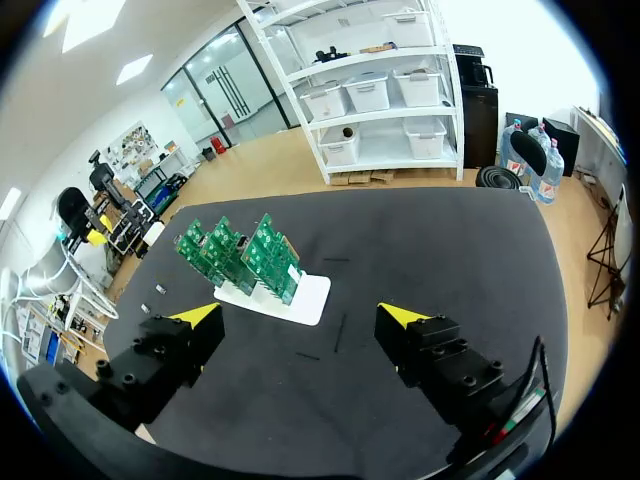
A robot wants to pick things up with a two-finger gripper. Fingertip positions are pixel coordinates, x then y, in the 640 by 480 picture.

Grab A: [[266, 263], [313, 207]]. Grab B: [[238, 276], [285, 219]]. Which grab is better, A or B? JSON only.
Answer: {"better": "B", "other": "finger_hits_object"}

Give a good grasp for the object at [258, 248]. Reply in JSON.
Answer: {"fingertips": [[246, 281], [279, 220]]}

